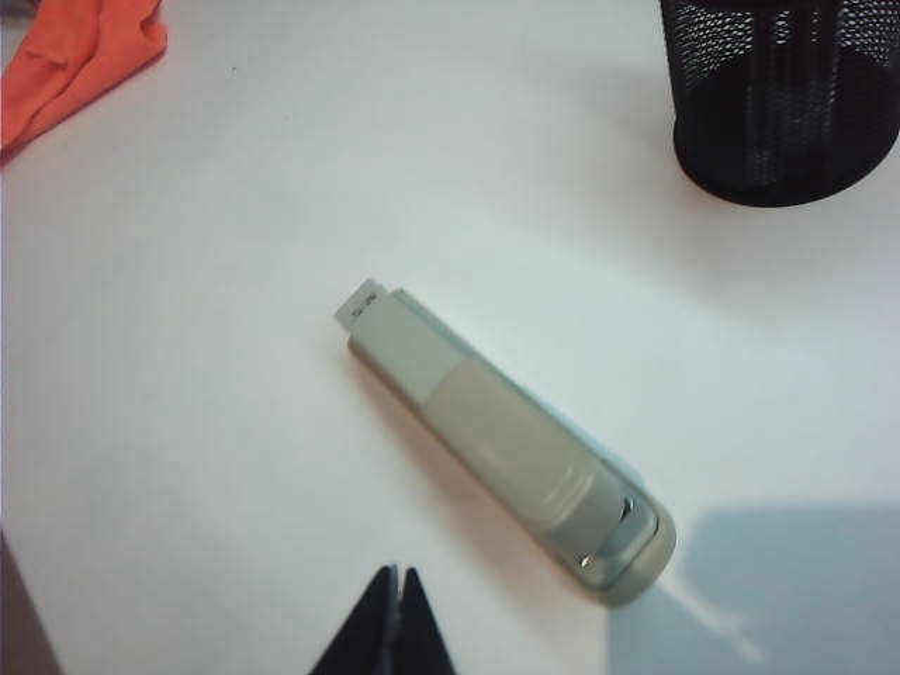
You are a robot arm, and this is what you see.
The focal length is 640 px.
- Should the end effector go left or right so it's aligned with the dark cup @ x=785, y=85?
- Going by the photo, right.
- which way in the cam pic up or down so the jaws face the dark cup @ x=785, y=85
- Up, in its own frame.
- Given the gripper's current pointing direction, how far ahead of the fingertips is the dark cup @ x=785, y=85?
- 0.165 meters in the pointing direction.
